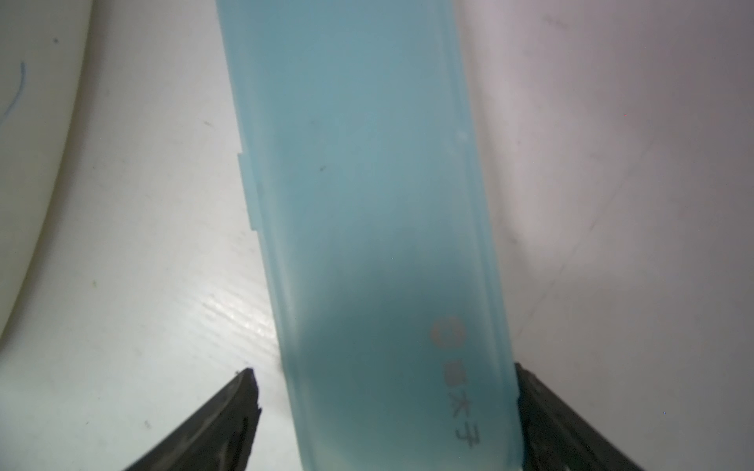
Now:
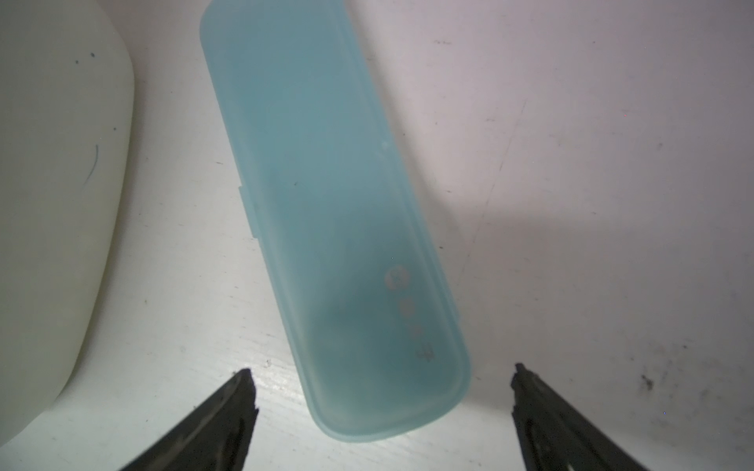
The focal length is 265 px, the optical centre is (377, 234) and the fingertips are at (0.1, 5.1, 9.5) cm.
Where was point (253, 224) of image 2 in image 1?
[254, 211]
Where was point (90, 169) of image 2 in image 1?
[10, 98]
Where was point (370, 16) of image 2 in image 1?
out of view
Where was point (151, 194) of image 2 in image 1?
[111, 144]
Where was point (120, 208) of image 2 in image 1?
[67, 153]
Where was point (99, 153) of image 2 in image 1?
[27, 74]
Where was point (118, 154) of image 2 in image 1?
[62, 79]
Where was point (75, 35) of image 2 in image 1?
out of view
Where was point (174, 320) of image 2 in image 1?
[130, 315]
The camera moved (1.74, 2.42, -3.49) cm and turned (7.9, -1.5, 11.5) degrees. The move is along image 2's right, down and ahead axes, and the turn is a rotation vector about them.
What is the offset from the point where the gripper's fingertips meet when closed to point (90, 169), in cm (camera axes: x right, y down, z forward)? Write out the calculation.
Same point in image 1: (10, 98)
Lens distortion: small
Corrected for the turn = (10, 98) rotated by (-7.9, 1.5, -11.5) degrees = (29, 213)
Disparity in x = 29 - 90 = -61 px
Pixels from centre = 29 - 377 = -348 px
Depth = (focal length × move right - pixels from centre × move ahead) / disparity = (265 × 1.74 - (-348) × (-3.49)) / (-61) = (461.1 - 1214.52) / (-61) = -753.42 / (-61) = 12.4 cm
Right of the camera ≈ -13.5 cm
Down from the camera ≈ -2.8 cm
Offset = (right, down, depth) - fingertips = (-13.5, -2.8, 12.4) - (0.1, 5.1, 9.5) = (-13.6, -7.9, 2.9) cm
Would the fingertips close on that exact spot? no
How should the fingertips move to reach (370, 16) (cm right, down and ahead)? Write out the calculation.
Same point in image 1: out of view, so can't triangulate
Depth by eye ≈ 13.8 cm
Right of the camera ≈ -0.4 cm
Down from the camera ≈ -10.6 cm
Offset = (right, down, depth) - fingertips = (-0.4, -10.6, 13.8) - (0.1, 5.1, 9.5) = (-0.5, -15.7, 4.3) cm
Would the fingertips close on that exact spot? no
